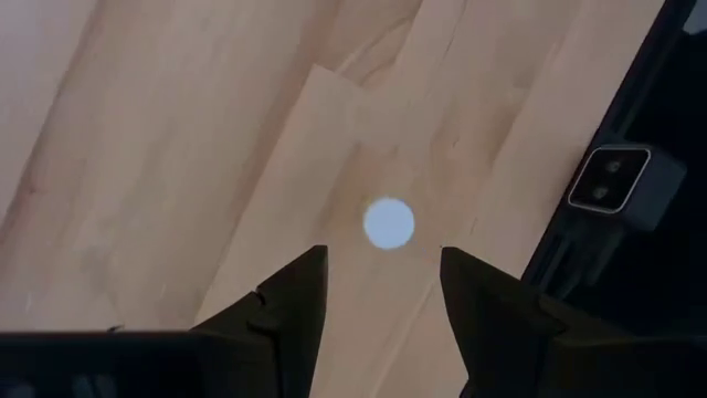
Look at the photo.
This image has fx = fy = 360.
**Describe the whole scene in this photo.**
A pair of black gripper fingers reaches in from the bottom edge over a light wooden surface. A small, pale round disc or spot lies on the wood near the middle. On the right is dark equipment with a small black square part that has a shiny silver rim.

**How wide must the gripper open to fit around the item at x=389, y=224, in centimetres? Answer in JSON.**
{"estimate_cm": 2.7}

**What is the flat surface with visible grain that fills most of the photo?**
It is a wooden surface, such as a tabletop, made of light-coloured boards.

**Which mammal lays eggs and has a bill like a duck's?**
The platypus

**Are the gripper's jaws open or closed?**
The gripper's jaws are open, with a clear gap between them.

